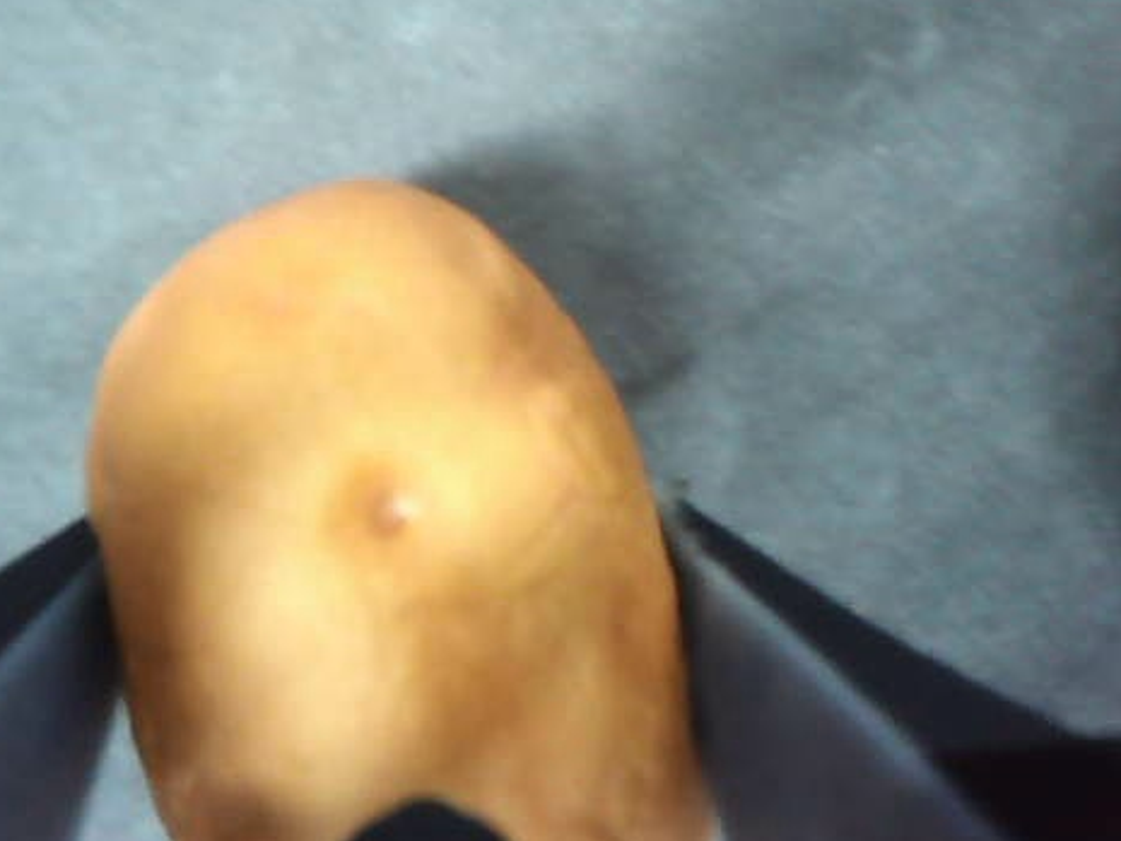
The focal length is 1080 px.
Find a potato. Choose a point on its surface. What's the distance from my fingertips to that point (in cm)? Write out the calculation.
Where the fingertips would meet: at (411, 521), depth ≈ 13.4 cm
Potato: at (386, 567), depth ≈ 8.9 cm
Ahead = object depth − fingertip depth = 8.9 − 13.4 = -4.5 cm
Right of the fingertips ≈ -0.2 cm
Down from the fingertips ≈ -0.5 cm
Total distance = √(ahead² + right² + down²) = √((-4.5)² + (-0.2)² + (-0.5)²) = 4.5 cm
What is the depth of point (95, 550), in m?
0.110
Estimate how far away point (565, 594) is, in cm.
9.4
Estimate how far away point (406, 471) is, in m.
0.092
